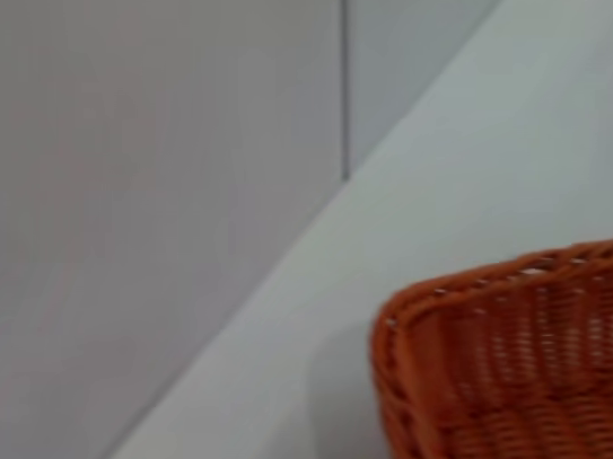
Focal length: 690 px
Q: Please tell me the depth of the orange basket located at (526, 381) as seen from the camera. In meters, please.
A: 0.380 m
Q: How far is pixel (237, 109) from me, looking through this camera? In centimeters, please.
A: 36.5 cm
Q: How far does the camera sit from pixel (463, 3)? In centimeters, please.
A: 57.8 cm
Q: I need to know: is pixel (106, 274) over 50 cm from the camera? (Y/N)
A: N
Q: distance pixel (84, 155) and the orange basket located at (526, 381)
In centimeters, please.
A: 26.0 cm
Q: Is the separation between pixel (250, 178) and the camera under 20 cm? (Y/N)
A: N
